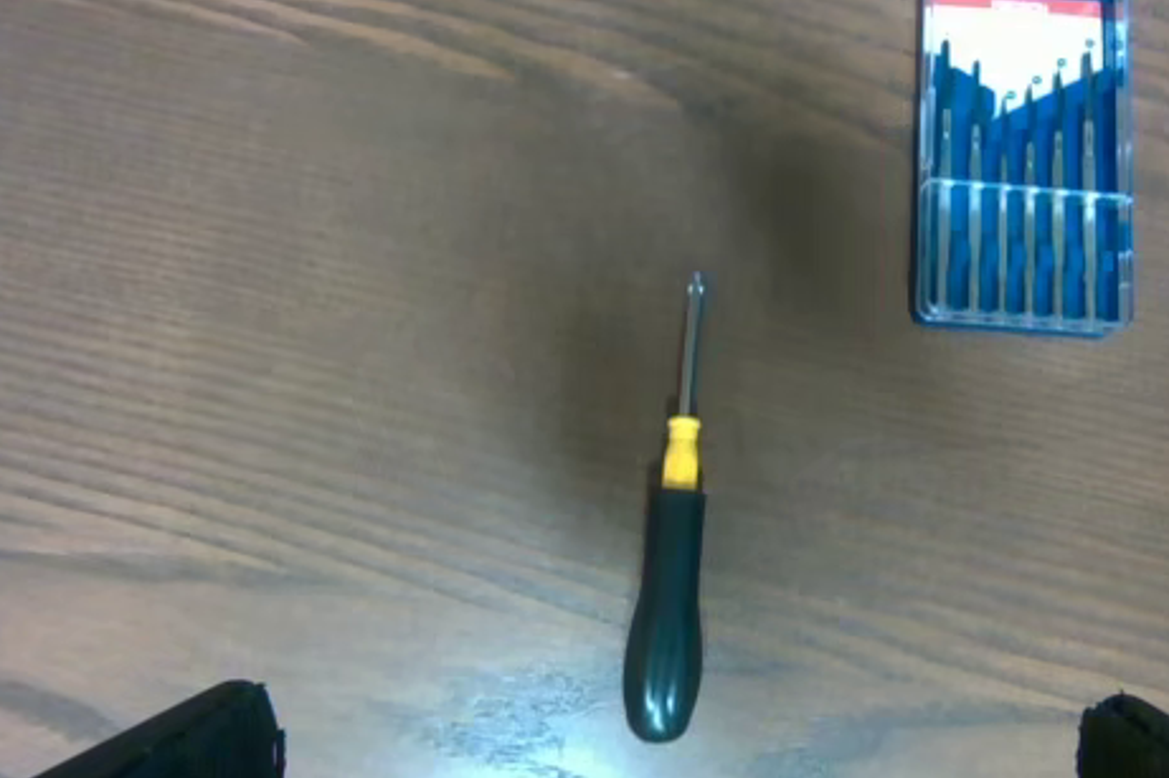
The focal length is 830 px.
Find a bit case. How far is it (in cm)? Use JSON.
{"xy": [1023, 117], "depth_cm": 28.7}
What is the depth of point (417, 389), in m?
0.274
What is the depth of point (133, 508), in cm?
26.7
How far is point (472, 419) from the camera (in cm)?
27.3
